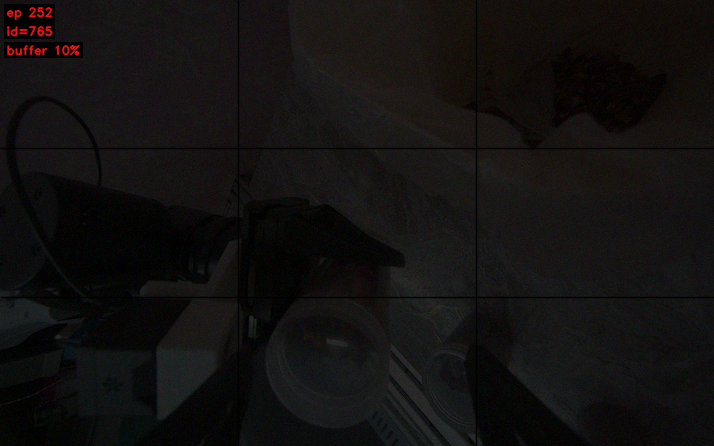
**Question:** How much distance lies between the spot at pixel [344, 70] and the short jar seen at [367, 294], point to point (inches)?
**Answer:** 4 in.

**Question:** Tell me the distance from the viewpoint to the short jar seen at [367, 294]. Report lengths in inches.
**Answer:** 5 in.

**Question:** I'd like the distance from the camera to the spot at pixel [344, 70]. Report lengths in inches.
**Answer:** 5 in.

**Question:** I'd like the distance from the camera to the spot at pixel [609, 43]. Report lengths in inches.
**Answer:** 10 in.

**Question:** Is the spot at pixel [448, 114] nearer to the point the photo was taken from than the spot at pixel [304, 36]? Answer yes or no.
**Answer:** Yes.

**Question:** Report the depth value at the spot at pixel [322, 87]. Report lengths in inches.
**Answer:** 6 in.

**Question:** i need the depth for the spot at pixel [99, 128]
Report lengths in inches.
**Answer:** 18 in.

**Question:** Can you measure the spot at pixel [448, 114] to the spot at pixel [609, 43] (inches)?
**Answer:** 12 in.

